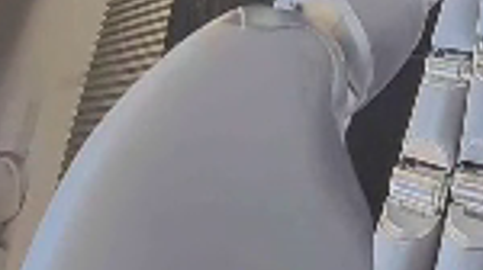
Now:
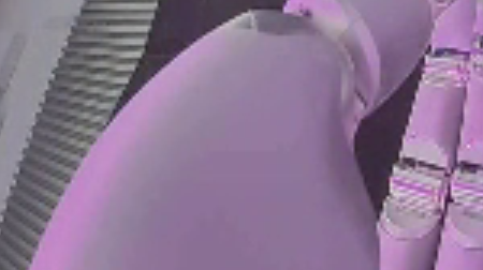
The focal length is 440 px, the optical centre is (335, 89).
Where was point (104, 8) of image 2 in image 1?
[112, 59]
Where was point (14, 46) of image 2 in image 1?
[29, 114]
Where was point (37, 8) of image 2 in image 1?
[47, 72]
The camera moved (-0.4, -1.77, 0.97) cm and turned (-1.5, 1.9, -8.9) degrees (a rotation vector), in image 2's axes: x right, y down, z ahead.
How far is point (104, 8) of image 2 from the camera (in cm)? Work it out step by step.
In image 1: (112, 59)
Lens distortion: too large to triangulate
Estimated depth: about 149.9 cm
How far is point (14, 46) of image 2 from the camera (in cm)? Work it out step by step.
In image 1: (29, 114)
Lens distortion: too large to triangulate
Estimated depth: about 159.1 cm
